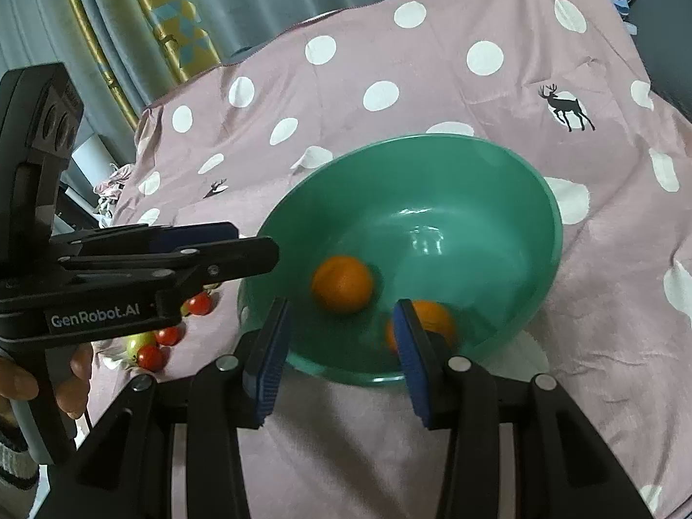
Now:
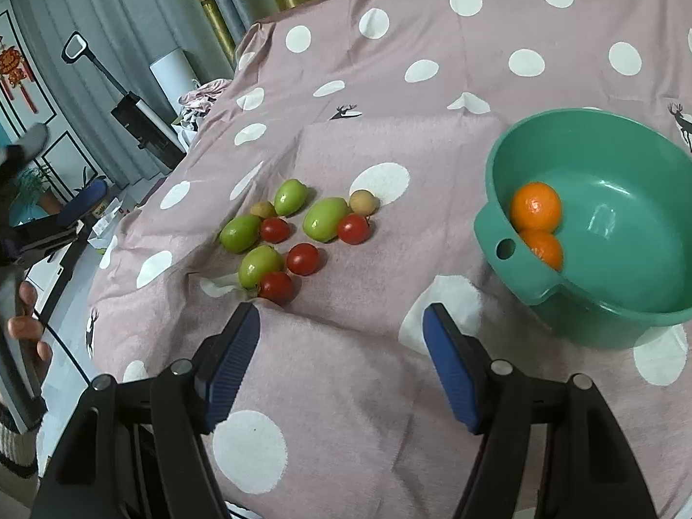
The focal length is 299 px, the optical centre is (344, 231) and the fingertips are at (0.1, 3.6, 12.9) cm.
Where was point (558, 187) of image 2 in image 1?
[378, 227]
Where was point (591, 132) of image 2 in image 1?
[400, 162]
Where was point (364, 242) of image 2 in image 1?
[210, 312]
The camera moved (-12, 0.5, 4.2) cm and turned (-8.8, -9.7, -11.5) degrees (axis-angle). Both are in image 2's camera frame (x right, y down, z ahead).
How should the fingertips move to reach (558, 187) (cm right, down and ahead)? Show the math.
Same point in image 1: (378, 227)
Lens distortion: too large to triangulate
Depth ≈ 22.4 cm
Right of the camera ≈ 19.9 cm
Down from the camera ≈ -4.1 cm
From the fingertips = (right, down, depth) - fingertips = (19.9, -4.1, 22.4) - (0.1, 3.6, 12.9) = (19.8, -7.7, 9.5) cm
Between the fingers? no
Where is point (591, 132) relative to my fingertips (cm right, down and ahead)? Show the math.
Same point in image 1: (400, 162)
Lens distortion: too large to triangulate
Depth ≈ 19.0 cm
Right of the camera ≈ 22.4 cm
Down from the camera ≈ -9.0 cm
From the fingertips = (right, down, depth) - fingertips = (22.4, -9.0, 19.0) - (0.1, 3.6, 12.9) = (22.3, -12.6, 6.1) cm
Between the fingers? no
